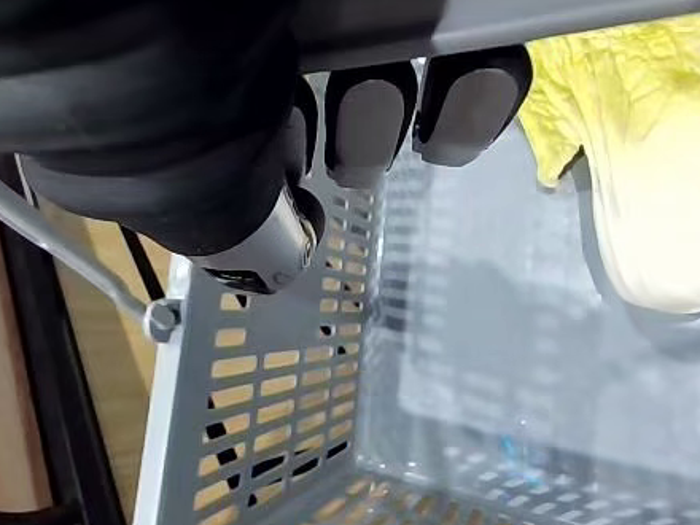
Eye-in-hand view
Does the camera see the pale yellow-green cabbage near (678, 186) at a greater distance than the surface at (458, 196)?
no
How distant is the pale yellow-green cabbage near (678, 186) from the surface at (368, 245), in centimeters? No need to be exact.
16 cm
Tell me the distance from the camera to the surface at (528, 174). Measure in centimeters. No need to be exact.
31 cm
Please tell me the depth of the surface at (368, 245) as seen from the camera. Measure in centimeters. No need to be exact.
32 cm
Can you tell if the surface at (142, 196) is more than 9.4 cm away from the camera?
no
Is the surface at (683, 331) out past 50 cm from the camera?
no
What's the camera's distance to the surface at (398, 207), in centimeters? No need to be exact.
33 cm
Quick one: depth of the surface at (549, 516), in centimeters? No need to be exact.
29 cm
